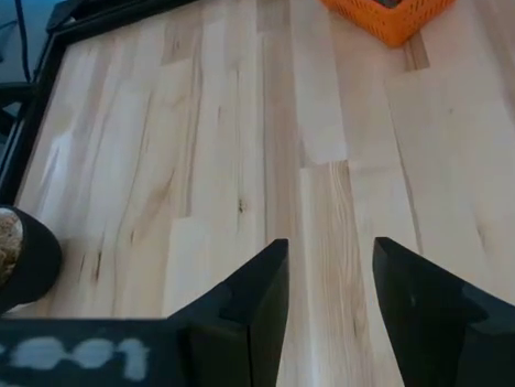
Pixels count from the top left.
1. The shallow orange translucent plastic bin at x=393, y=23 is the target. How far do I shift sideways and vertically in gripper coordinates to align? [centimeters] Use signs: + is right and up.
(6.9, 8.8)
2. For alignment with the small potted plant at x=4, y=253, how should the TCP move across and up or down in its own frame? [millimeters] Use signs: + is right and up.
(-268, -98)
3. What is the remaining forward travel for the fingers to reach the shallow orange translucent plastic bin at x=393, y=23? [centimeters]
24.4
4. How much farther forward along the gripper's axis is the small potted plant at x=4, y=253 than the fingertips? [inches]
6.8
